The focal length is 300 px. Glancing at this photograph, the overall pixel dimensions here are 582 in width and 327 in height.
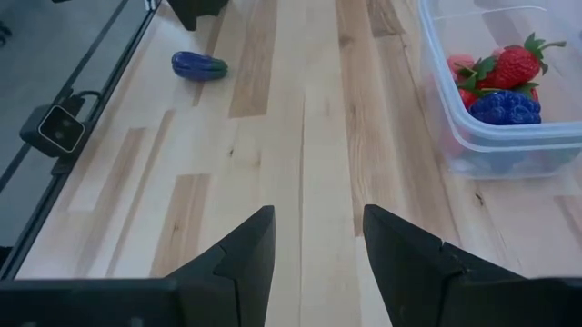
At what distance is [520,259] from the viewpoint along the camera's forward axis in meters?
0.209

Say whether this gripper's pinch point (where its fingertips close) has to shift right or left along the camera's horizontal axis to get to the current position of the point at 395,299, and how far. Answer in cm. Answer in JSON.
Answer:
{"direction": "right", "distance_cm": 1.8}

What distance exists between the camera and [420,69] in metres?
0.330

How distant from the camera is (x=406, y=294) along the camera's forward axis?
0.075m

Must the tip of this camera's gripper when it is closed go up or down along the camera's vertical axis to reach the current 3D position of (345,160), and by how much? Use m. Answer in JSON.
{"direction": "up", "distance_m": 0.023}

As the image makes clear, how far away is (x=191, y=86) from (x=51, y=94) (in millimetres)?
2097

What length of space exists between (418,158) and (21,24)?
3.713 metres

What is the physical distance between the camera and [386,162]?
0.897 feet

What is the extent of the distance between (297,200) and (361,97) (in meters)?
0.139

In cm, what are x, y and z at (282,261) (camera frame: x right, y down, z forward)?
(-0.8, 7.8, 23.9)

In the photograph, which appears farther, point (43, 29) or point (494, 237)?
point (43, 29)

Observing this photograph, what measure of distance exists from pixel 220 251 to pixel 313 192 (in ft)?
0.665

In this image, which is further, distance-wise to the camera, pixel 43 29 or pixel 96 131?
pixel 43 29

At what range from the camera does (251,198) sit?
0.277 m

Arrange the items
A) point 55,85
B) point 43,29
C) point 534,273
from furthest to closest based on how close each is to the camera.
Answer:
point 43,29 > point 55,85 > point 534,273

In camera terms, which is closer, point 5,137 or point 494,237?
point 494,237

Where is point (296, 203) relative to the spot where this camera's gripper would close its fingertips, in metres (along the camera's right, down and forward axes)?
(-0.008, 0.015, 0.157)

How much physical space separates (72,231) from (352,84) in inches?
13.06

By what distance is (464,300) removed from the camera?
2.10 inches

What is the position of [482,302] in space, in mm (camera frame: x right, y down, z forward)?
(32, 23, 49)

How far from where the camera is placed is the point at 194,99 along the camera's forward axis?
37.2cm

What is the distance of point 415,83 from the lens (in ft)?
1.051

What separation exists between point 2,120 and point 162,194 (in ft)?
7.528

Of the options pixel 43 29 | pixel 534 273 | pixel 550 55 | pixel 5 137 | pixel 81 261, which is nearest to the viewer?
pixel 534 273

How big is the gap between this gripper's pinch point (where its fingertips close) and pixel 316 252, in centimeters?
13.9

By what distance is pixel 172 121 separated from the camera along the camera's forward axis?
0.358 metres

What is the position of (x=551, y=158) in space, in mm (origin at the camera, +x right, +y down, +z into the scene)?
(181, -5, 205)
